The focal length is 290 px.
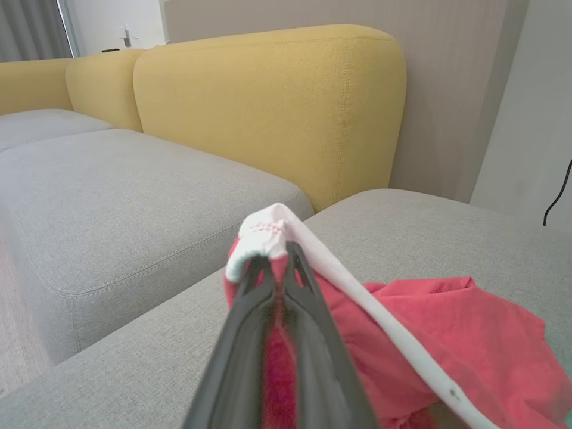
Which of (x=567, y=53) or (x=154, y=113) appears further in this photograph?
(x=154, y=113)

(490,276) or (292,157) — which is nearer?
(490,276)

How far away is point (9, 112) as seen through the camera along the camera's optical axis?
186.7 centimetres

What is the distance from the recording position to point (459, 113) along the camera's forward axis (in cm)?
77.2

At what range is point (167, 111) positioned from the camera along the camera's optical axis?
3.794 feet

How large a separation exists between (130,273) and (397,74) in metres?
0.742

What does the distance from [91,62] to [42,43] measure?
1.578 meters

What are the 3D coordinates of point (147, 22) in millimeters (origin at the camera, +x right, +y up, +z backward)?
(-769, 1067, -1605)

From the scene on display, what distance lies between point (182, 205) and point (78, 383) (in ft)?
1.223

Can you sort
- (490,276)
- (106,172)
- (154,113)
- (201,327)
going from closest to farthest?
(201,327) → (490,276) → (106,172) → (154,113)

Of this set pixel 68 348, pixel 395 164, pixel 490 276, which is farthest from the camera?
pixel 395 164

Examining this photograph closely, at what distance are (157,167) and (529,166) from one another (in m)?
1.097

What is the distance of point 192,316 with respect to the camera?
300 millimetres

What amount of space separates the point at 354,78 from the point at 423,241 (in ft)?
1.311

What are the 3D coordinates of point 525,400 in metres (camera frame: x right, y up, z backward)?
(0.163, -0.127, -0.189)

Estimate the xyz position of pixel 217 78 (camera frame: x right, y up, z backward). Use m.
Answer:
(-0.208, 0.409, -0.887)

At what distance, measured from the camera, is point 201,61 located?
935 mm

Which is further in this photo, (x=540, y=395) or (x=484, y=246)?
(x=484, y=246)

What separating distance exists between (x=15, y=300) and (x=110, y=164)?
1.736 feet

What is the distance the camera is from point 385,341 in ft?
0.395

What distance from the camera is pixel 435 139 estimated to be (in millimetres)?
830

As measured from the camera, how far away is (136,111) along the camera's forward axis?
4.523 feet

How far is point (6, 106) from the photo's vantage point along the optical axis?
1.845 m
